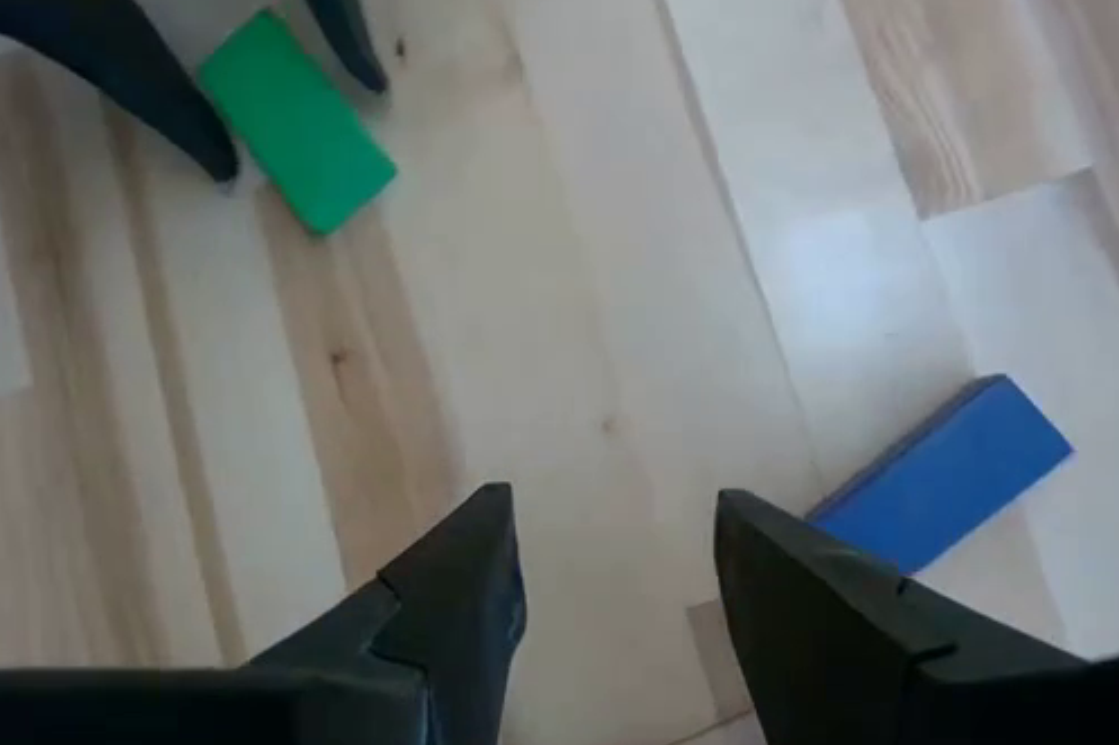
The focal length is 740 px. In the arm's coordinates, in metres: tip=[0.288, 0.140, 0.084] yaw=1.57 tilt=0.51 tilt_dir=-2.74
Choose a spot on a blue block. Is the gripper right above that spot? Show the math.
Blue block: at (937, 471)
Going straight down, the gripper lands at: (661, 497)
Gap right in the image ≈ 0.064 m
Gap up in the image ≈ 0.007 m
Image right, in the arm's axes = (cos(yaw), sin(yaw)) = (cos(1.57), sin(1.57)) = (0.001, 1.000)
Image up, in the arm's axes = (-sin(yaw), cos(yaw)) = (-1.000, 0.001)
Move = gap right · image right + gap up · image up = 0.064 · (0.001, 1.000) + 0.007 · (-1.000, 0.001) = (-0.007, 0.064) m
Target = tip + move = (0.288, 0.140) + (-0.007, 0.064) = (0.281, 0.204) m
Length of the move = √((-0.007)² + 0.064²) = 0.064 m
Lined up (within 0.02 m)? 0.064 ≥ 0.02, so no
